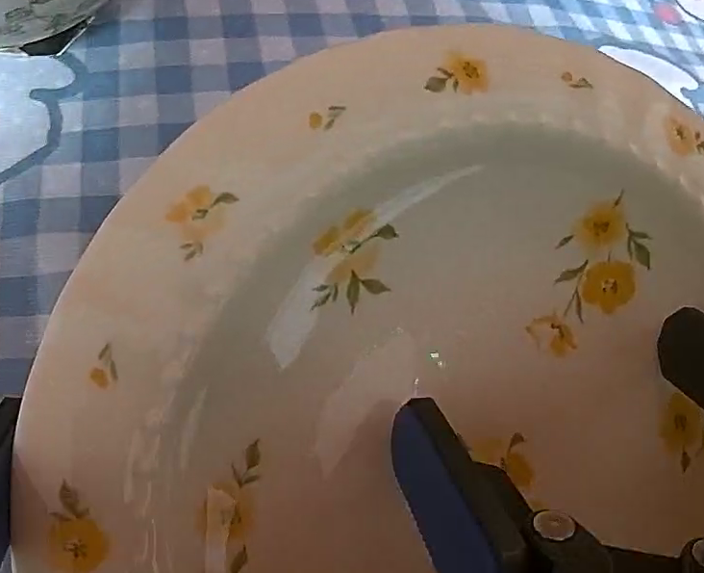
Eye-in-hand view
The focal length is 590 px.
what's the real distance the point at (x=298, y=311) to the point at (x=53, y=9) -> Approx. 136 millimetres.
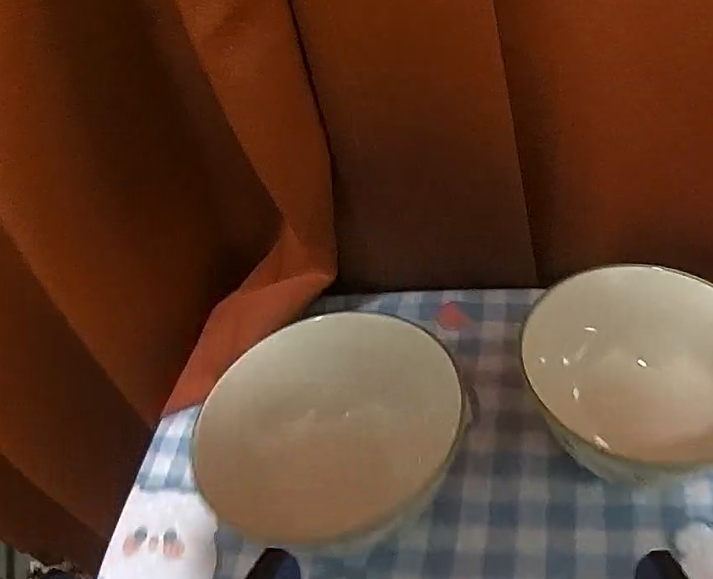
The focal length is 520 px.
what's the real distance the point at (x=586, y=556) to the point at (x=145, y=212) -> Approx. 371 millimetres.
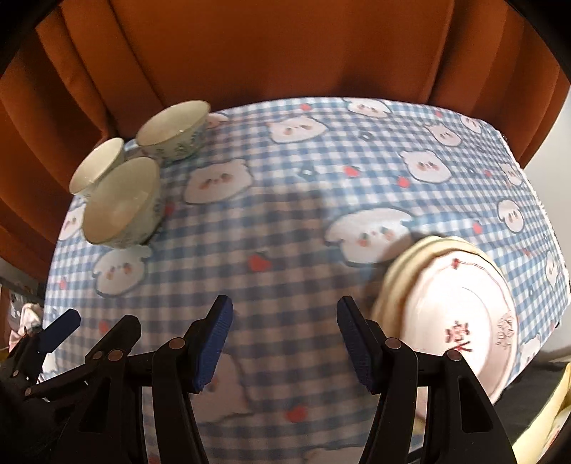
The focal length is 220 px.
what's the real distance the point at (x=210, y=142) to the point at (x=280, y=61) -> Approx. 204 millimetres.
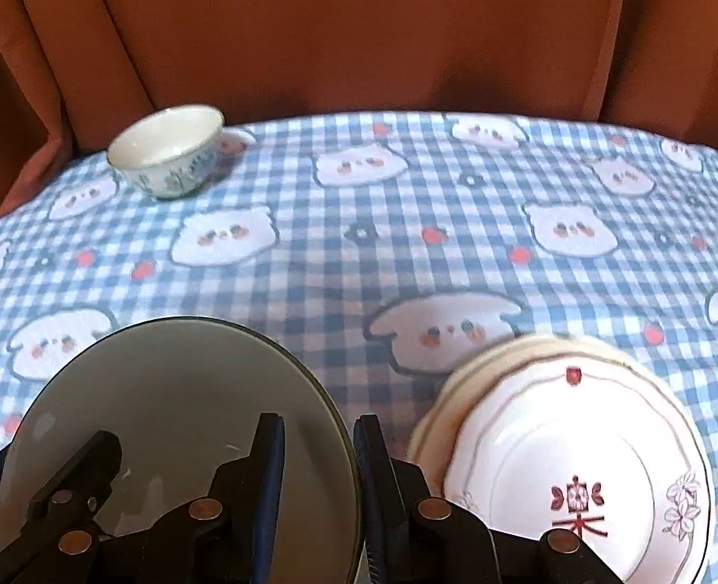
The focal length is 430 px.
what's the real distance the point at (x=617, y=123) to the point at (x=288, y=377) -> Approx. 632 millimetres.
